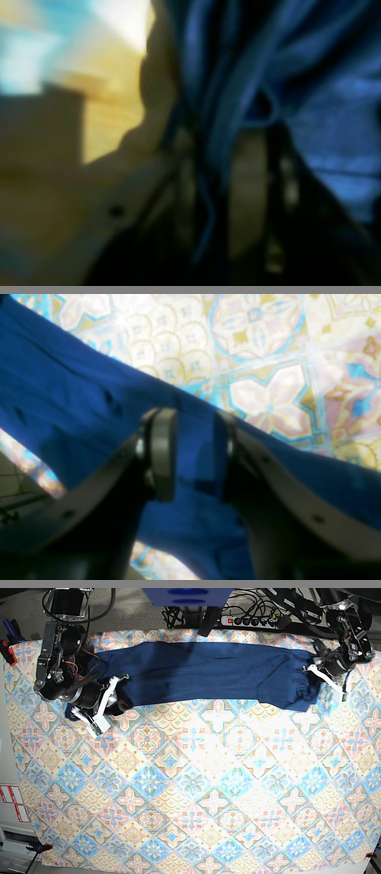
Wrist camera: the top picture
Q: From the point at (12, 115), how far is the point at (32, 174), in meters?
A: Measured in 3D, the distance from the point at (12, 115) to the point at (32, 174) is 0.017 meters.
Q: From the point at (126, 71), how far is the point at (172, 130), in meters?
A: Measured in 3D, the distance from the point at (126, 71) to the point at (172, 130) is 0.021 meters.
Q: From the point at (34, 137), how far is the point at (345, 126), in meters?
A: Measured in 3D, the distance from the point at (34, 137) to the point at (345, 126) is 0.089 meters.
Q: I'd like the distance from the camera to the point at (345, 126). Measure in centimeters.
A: From where the picture was taken, the point at (345, 126) is about 13.0 centimeters away.
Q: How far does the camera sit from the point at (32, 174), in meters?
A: Relative to the camera, the point at (32, 174) sits at a depth of 0.131 meters.
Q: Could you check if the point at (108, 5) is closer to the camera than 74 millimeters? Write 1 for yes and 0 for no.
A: 0
